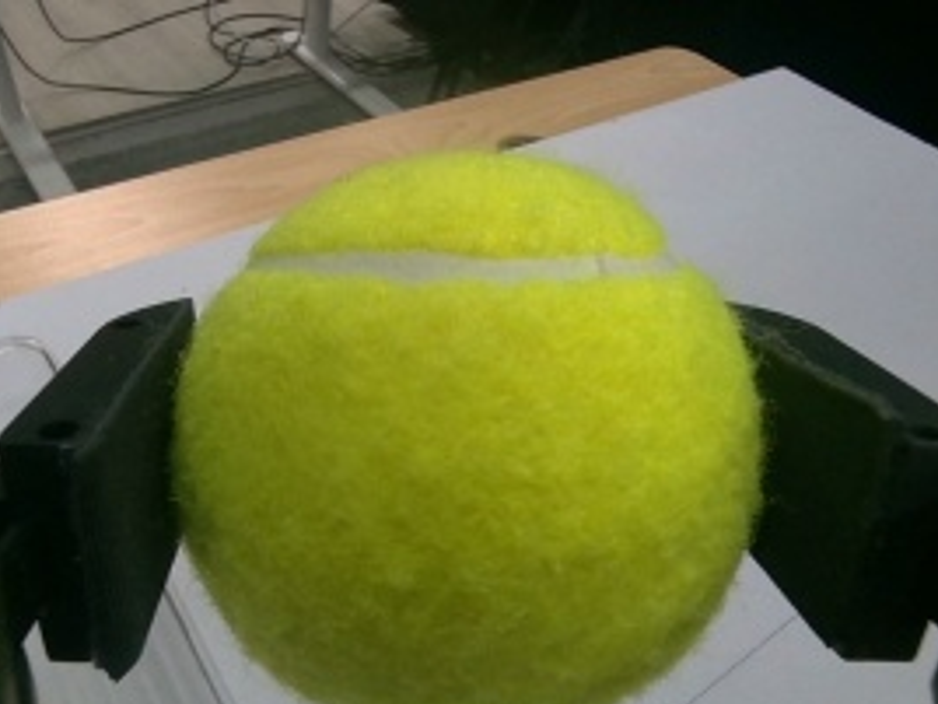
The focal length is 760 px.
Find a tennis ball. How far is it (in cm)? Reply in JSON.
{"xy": [470, 436], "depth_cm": 7.3}
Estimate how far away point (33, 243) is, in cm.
40.7
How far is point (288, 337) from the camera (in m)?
0.080
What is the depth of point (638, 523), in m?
0.075
